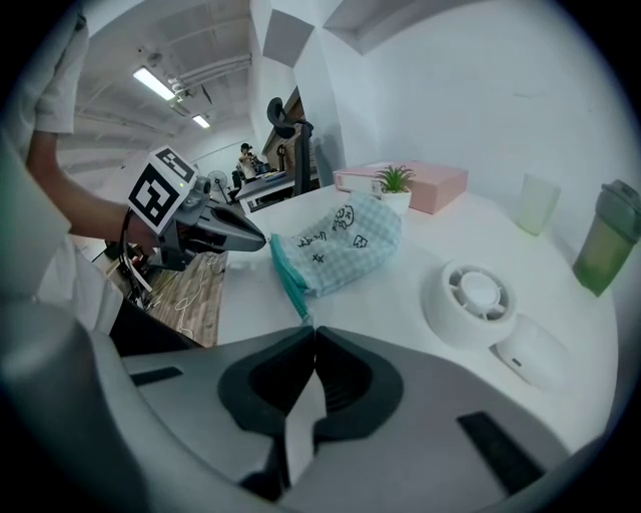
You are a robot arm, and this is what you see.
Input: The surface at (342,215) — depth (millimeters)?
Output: Looks like 199 millimeters.
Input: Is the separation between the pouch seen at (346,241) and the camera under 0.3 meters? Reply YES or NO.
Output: YES
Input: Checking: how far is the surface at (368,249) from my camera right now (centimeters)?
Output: It's 17.2 centimeters away.
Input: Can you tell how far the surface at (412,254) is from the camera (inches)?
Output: Its depth is about 7.1 inches.
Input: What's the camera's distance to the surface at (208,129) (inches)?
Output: 107.8 inches or so.
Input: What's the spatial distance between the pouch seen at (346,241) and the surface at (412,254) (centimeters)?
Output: Close to 9.0 centimeters.
